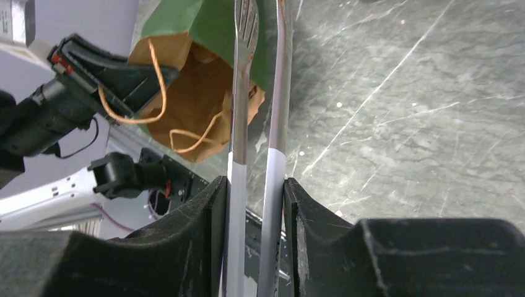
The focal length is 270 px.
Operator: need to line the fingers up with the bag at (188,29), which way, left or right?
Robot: left
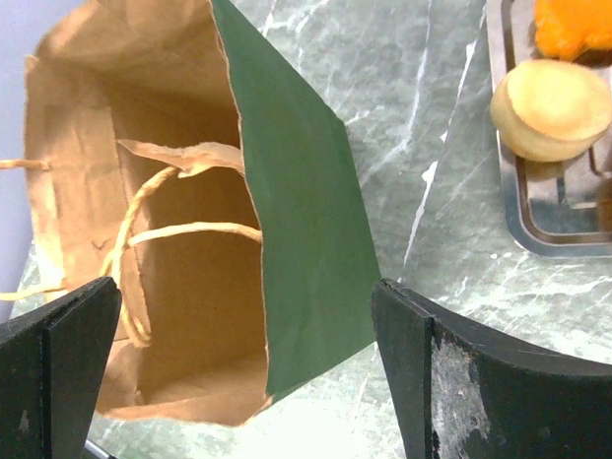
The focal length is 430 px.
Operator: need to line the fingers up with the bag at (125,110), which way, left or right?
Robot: left
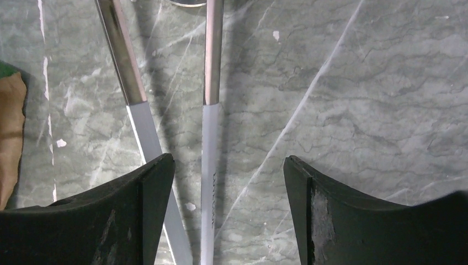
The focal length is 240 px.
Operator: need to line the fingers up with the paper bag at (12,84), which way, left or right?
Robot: left
